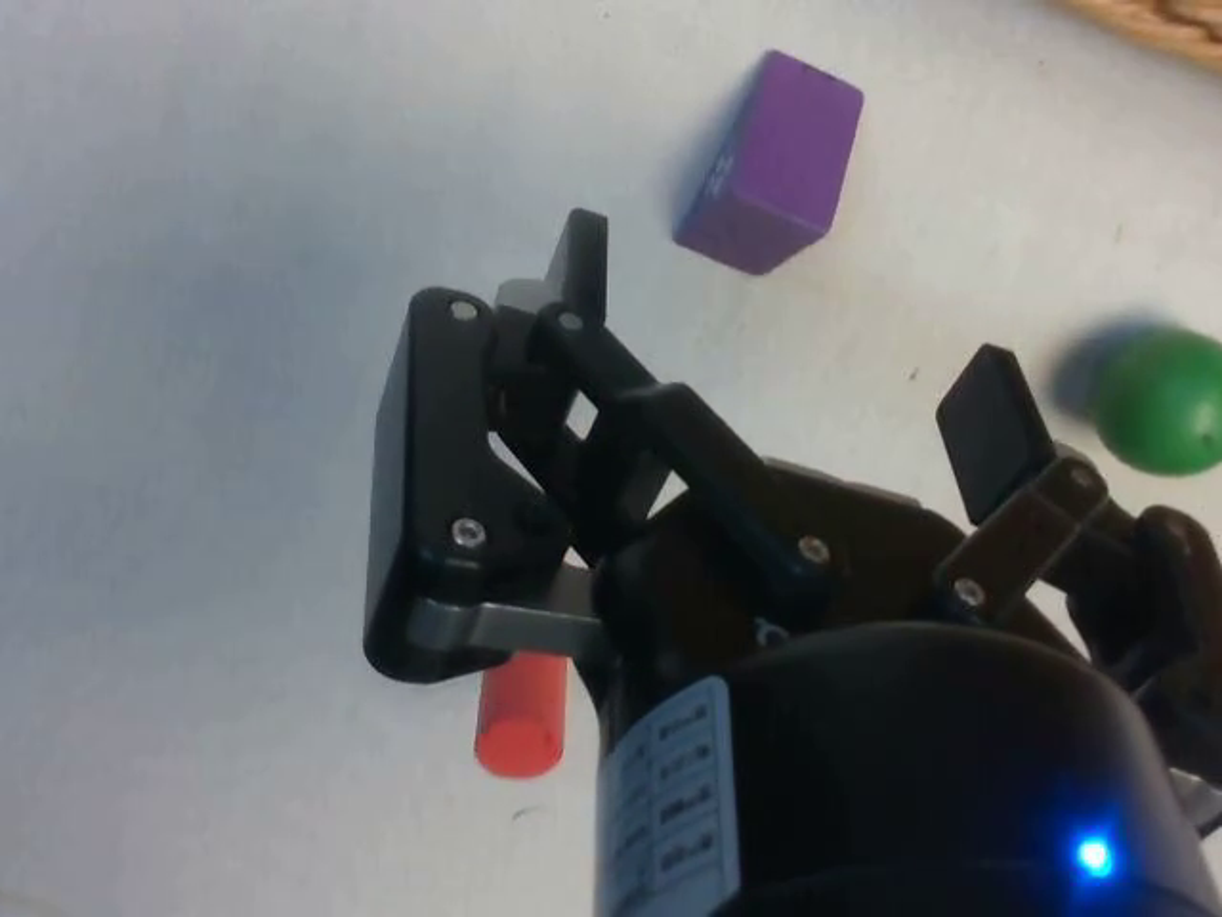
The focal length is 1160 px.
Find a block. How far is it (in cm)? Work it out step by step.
Position in the image: (766, 201)
Endpoints: (735, 266), (831, 77)
Span in pixels = sqrt((831 - 735)**2 + (266 - 77)**2) = 212 px
Actual span ~ 5.5 cm
Distance from the camera = focal length * actual span / span in pixels = 1160 * 5.5 / 212 = 30.1 cm
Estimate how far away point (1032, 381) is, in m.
0.358
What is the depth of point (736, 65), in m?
0.300
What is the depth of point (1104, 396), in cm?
34.2
